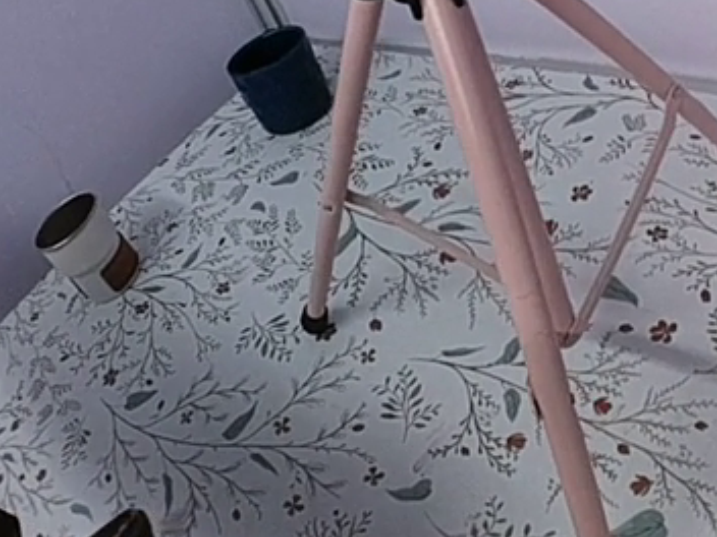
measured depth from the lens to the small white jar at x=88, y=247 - 60.5 centimeters.
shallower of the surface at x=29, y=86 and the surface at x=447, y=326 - The surface at x=447, y=326.
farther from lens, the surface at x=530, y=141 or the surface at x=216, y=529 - The surface at x=530, y=141.
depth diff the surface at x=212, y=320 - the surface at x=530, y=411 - 17.5 centimeters.
